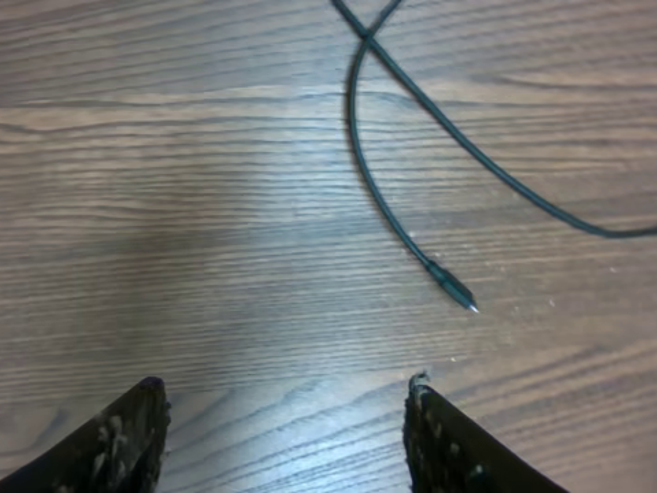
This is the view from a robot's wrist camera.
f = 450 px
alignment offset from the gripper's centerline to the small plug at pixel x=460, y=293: 9 cm to the right, then 6 cm down
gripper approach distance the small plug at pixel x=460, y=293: 14 cm
